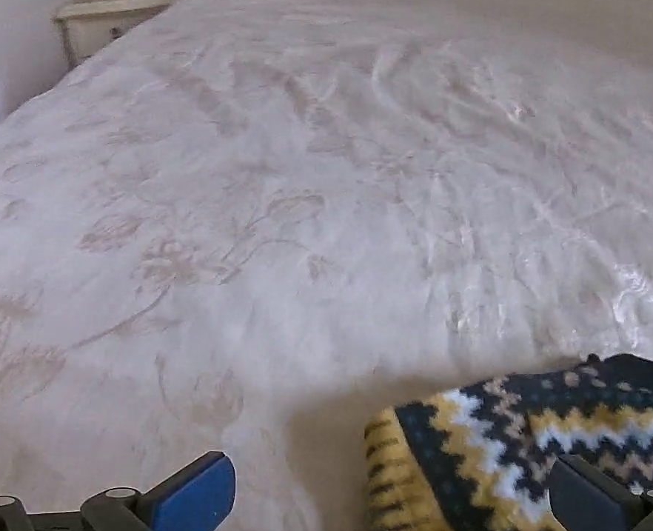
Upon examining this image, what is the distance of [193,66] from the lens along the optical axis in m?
0.683

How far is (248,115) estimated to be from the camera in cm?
60.3

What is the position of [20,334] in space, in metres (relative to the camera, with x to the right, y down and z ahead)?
(-0.233, 0.044, 0.368)

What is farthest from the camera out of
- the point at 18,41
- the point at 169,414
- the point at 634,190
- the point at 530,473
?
the point at 18,41

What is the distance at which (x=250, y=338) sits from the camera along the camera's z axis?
375 mm

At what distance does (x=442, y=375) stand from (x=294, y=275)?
0.139 meters

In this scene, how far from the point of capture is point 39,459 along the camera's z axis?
0.976 ft

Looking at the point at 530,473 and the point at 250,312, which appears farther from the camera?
the point at 250,312

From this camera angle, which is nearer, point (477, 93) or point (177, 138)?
point (177, 138)

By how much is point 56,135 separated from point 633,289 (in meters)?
0.612

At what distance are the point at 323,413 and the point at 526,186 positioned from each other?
0.336m

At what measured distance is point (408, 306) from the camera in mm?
402

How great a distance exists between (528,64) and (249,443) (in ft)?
2.356

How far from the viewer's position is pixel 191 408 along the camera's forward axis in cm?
33.3

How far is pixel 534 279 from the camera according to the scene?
427mm

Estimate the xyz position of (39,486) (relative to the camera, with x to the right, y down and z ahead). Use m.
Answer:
(-0.180, 0.126, 0.284)

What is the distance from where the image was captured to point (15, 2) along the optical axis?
1.081m

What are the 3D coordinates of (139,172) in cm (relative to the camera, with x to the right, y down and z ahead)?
(-18.5, -9.5, 51.8)

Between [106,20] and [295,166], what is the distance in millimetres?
1063

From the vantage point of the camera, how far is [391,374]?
355 mm

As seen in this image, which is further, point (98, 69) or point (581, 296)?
point (98, 69)

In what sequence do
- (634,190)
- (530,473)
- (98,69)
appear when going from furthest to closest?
1. (98,69)
2. (634,190)
3. (530,473)

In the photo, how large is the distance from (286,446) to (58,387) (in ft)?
0.540
